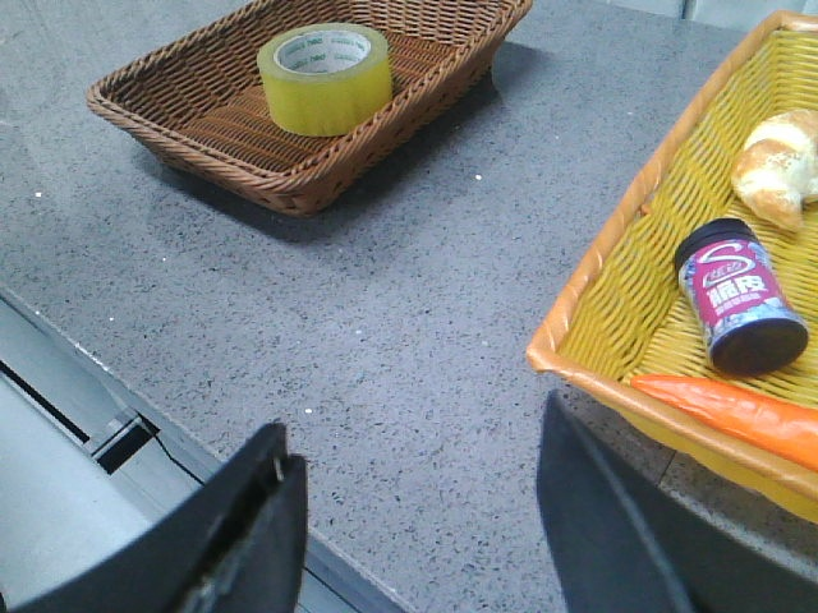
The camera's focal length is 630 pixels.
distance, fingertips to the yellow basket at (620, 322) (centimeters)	25.8
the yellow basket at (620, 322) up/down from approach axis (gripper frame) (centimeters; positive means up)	-6.7
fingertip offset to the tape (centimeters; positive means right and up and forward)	(-5.1, 5.3, 43.1)
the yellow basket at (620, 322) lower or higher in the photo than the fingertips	higher
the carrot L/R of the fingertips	right
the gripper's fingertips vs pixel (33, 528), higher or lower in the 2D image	higher
